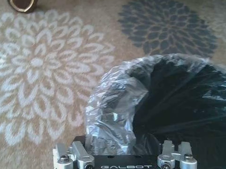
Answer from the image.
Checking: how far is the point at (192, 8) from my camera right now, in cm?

80.1 cm

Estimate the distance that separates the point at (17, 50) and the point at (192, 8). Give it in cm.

70.3 cm

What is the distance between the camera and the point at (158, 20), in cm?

70.5 cm

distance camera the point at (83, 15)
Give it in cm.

63.9 cm

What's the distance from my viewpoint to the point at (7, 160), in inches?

13.9 in

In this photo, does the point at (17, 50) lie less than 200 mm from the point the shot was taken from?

No

